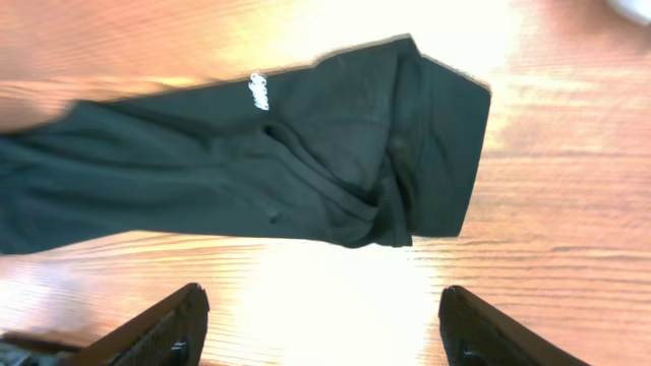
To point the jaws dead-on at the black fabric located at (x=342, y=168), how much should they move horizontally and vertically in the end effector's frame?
Right 1.8 cm, then down 5.7 cm.
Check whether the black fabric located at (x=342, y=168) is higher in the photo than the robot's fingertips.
Yes.
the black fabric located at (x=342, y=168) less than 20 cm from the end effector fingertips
No.
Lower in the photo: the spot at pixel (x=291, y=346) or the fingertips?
The spot at pixel (x=291, y=346).
